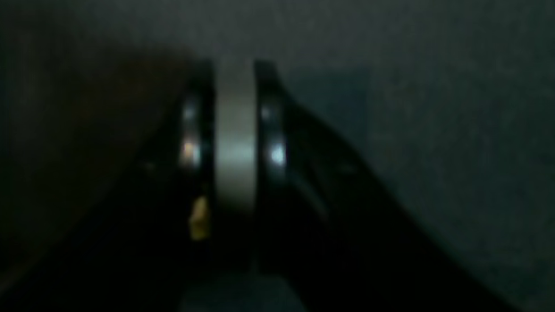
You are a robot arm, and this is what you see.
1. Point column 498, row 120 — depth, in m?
Roughly 0.16 m.
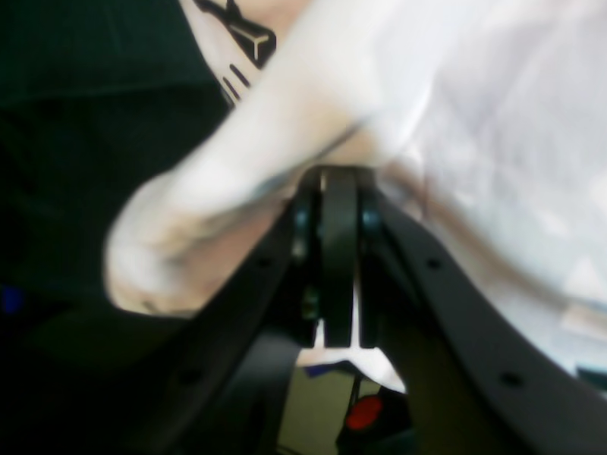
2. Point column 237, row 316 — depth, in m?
Roughly 0.07 m.
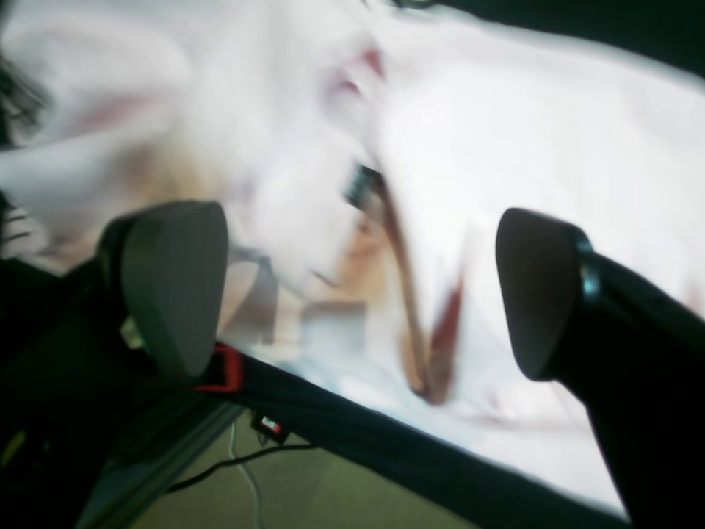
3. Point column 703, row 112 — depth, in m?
Roughly 0.19 m.
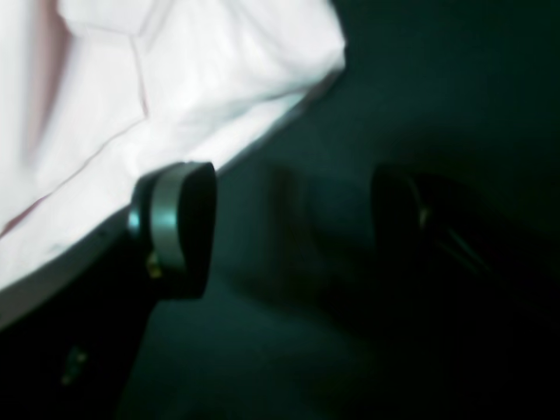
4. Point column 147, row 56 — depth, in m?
Roughly 0.22 m.
